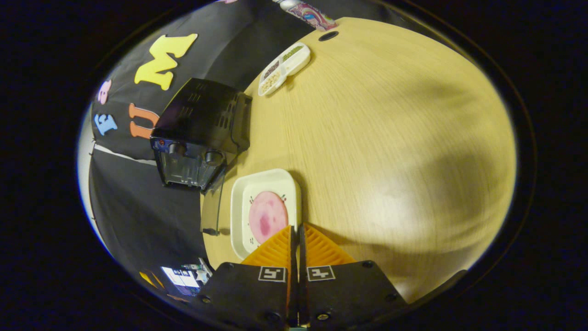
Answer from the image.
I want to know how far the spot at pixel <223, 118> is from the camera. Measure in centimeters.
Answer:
26.9
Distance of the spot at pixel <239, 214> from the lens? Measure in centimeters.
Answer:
22.9
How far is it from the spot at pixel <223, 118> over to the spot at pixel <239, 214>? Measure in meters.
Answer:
0.217
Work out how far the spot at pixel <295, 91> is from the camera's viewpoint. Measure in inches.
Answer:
8.2
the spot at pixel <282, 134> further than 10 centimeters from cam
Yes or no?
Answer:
Yes
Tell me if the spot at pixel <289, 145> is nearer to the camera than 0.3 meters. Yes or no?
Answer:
Yes
